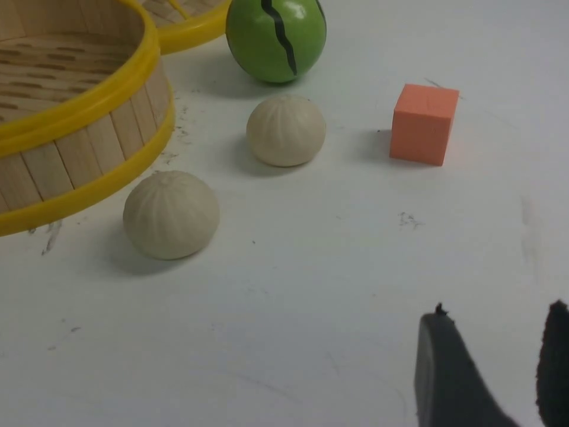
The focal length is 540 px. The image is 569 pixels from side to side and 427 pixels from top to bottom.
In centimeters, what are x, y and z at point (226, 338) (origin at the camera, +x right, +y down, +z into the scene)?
(-2.8, 6.0, 25.7)

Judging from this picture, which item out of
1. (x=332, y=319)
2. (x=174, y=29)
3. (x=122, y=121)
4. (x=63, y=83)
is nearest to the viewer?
(x=332, y=319)

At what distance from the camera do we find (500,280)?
27.2cm

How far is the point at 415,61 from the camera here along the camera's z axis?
17.11 inches

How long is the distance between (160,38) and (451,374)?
0.431 m

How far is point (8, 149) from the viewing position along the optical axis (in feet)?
0.940

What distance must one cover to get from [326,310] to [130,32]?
0.265 metres

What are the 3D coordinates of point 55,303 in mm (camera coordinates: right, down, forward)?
(-119, 47, 280)

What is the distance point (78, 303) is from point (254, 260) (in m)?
0.094

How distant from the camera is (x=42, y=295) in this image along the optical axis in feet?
0.934

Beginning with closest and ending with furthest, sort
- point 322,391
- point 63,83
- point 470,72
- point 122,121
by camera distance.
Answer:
point 322,391 → point 122,121 → point 63,83 → point 470,72

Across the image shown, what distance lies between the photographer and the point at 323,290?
0.274 metres

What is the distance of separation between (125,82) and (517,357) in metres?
0.255

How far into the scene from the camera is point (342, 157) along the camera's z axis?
0.352 metres

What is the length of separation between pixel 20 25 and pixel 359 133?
0.952 feet

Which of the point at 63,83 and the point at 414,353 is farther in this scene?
the point at 63,83

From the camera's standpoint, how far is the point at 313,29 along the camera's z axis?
0.387 m

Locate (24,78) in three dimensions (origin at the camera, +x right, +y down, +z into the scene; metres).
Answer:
(-0.190, -0.099, 0.398)

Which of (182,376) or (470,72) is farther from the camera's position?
(470,72)

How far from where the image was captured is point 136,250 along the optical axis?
30.4 cm

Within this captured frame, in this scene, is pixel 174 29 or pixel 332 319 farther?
pixel 174 29

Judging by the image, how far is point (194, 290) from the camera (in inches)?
11.02

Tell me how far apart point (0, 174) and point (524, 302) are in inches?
11.04
